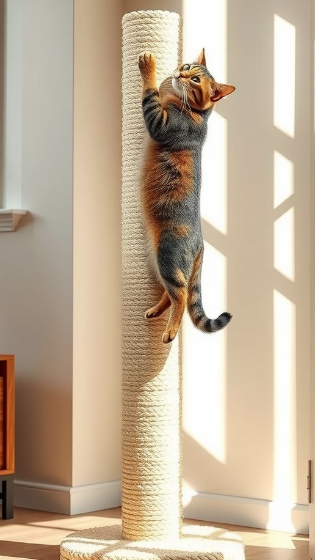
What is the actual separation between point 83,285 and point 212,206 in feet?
1.65

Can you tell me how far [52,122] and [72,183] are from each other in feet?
0.77

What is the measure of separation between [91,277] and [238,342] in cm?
56

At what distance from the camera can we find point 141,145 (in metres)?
2.28

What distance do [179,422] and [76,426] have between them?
2.16ft

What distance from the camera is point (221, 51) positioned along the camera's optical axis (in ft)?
9.14

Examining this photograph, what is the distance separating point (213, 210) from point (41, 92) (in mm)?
728

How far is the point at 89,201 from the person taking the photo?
2.93 m

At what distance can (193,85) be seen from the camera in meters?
2.18

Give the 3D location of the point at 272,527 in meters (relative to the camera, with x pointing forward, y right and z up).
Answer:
(2.62, 0.35, -0.75)

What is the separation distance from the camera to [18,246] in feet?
9.89

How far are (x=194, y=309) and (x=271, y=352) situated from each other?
513 millimetres

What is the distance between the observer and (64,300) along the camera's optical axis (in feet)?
9.42

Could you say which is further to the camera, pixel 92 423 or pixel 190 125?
pixel 92 423

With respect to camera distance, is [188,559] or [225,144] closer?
[188,559]

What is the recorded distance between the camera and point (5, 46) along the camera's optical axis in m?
3.10

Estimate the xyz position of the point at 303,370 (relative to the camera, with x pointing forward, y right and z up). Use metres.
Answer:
(2.58, 0.43, -0.27)

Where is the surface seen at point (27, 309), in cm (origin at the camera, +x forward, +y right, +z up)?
(298, -45, -10)

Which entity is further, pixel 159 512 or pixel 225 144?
pixel 225 144

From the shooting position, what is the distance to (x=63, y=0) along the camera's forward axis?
2913 mm

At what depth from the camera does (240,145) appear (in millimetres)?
2740
